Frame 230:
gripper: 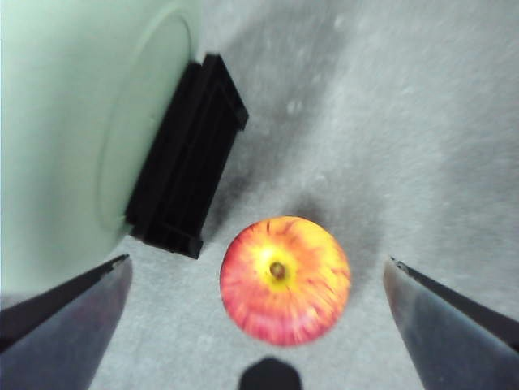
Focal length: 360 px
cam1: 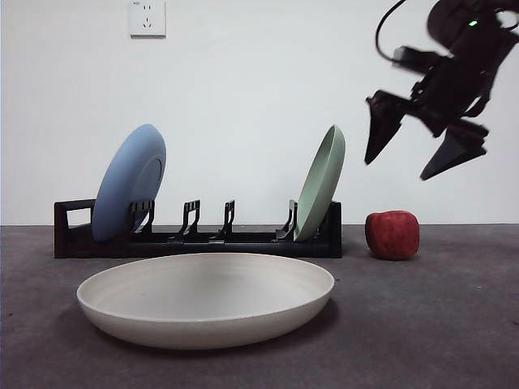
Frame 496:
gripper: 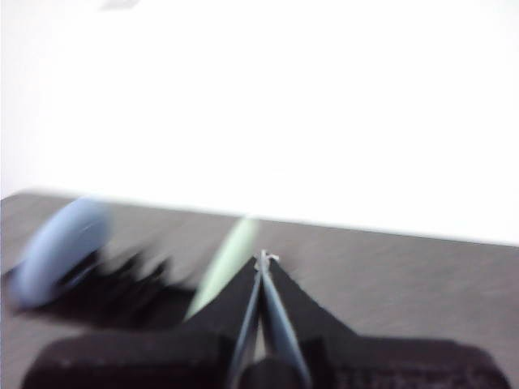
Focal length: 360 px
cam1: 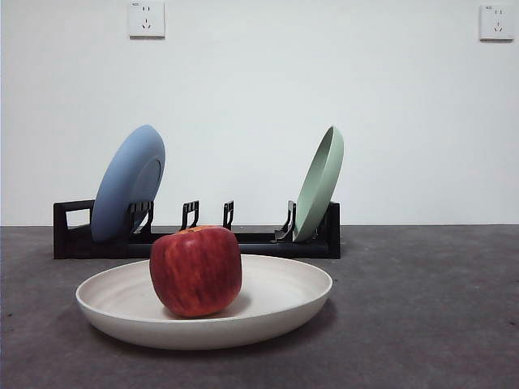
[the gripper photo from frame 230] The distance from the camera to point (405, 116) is 0.27 m.
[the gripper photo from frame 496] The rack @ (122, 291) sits 0.63 m from the camera.
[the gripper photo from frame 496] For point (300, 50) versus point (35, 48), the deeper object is point (35, 48).
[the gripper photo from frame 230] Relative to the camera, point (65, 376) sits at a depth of 0.09 m.
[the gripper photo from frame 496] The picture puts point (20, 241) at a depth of 0.82 m.
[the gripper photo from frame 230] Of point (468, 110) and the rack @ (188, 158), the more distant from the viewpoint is point (468, 110).
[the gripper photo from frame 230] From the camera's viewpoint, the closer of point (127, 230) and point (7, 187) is point (7, 187).
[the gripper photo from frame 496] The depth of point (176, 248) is 0.78 m.
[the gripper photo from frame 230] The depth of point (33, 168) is 0.11 m.
